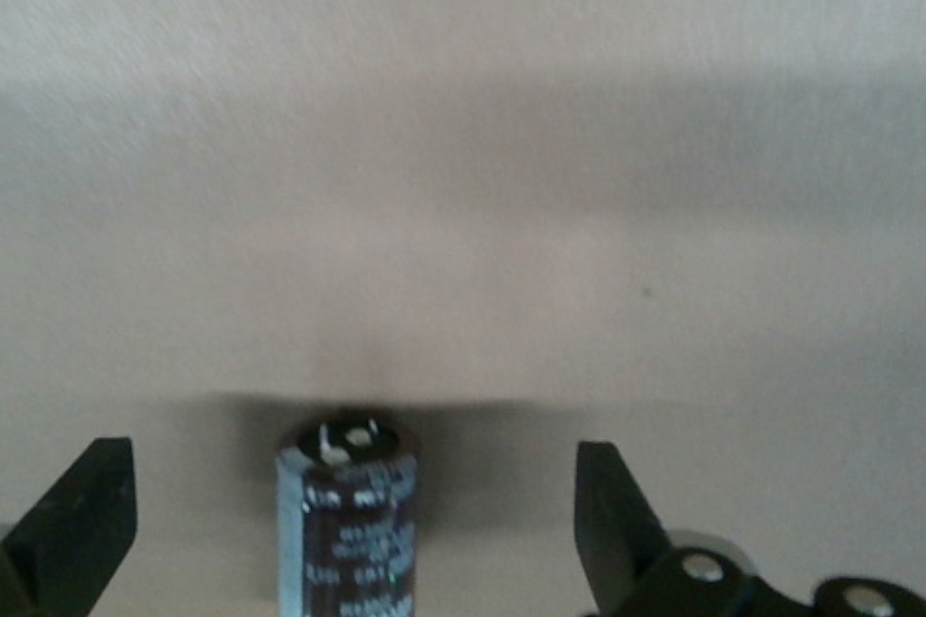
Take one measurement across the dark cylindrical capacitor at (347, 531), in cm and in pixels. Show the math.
Real size ≈ 2.8 cm
Edges: (278, 531), (415, 531)
Size in pixels = 415 - 278 = 137 px
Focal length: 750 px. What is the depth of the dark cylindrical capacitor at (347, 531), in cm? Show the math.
Distance from the camera = focal length * real size / size in pixels = 750 * 2.8 / 137 = 15.3 cm
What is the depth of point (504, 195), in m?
0.163
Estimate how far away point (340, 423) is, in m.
0.167
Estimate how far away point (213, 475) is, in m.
0.178
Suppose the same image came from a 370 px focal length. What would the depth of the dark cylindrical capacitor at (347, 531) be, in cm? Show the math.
Distance from the camera = focal length * real size / size in pixels = 370 * 2.8 / 137 = 7.6 cm
